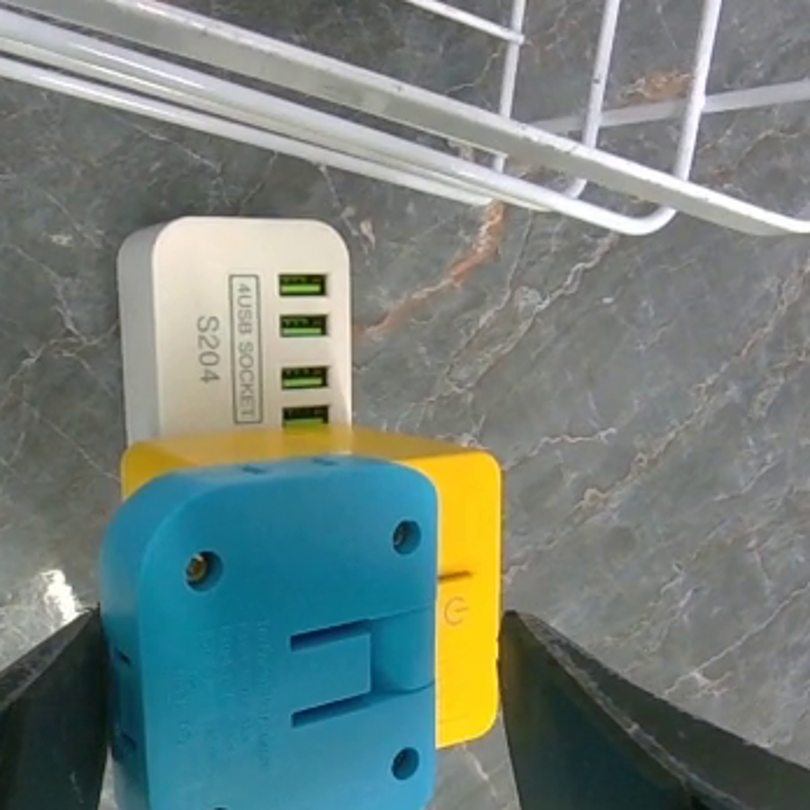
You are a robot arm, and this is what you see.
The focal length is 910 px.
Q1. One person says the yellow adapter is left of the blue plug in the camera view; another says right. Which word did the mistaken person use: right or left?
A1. Left

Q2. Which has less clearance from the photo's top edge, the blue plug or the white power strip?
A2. The white power strip

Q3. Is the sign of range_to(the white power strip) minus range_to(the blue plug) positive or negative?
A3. Positive

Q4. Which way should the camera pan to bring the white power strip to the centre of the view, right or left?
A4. Left

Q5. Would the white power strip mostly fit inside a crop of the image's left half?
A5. Yes

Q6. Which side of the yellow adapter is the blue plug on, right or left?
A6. Left

